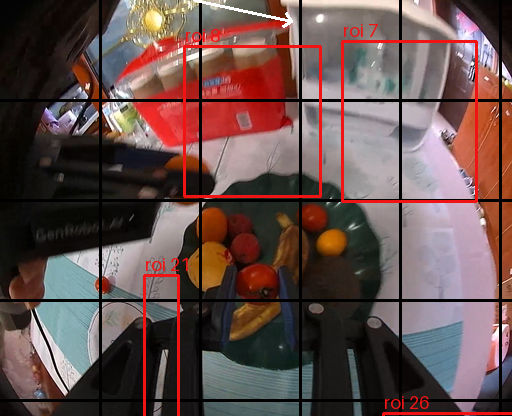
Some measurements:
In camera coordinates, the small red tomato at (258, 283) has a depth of 10.7 centimeters.
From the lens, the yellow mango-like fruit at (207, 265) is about 18.9 centimeters away.
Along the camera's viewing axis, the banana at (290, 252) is 19.3 centimeters out.
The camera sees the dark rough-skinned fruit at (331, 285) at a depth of 15.6 centimeters.
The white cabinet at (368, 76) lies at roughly 19.8 centimeters from the camera.
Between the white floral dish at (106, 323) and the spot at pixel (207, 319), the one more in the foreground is the spot at pixel (207, 319).
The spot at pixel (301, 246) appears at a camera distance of 19.5 centimeters.
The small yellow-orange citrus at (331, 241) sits 19.9 centimeters from the camera.
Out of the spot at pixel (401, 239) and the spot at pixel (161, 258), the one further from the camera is the spot at pixel (161, 258).
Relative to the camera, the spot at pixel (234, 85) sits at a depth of 25.7 centimeters.
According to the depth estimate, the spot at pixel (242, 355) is 16.2 centimeters from the camera.
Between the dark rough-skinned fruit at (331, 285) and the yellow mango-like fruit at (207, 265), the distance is 12.1 centimeters.
